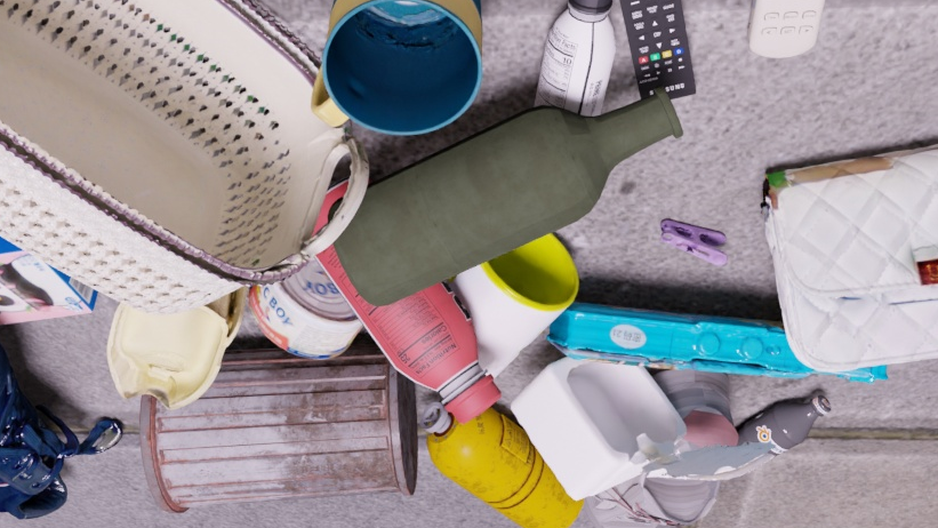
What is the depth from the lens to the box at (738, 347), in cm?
76.1
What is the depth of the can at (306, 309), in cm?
74.6
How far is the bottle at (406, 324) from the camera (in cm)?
69.7
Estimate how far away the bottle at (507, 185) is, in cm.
61.4
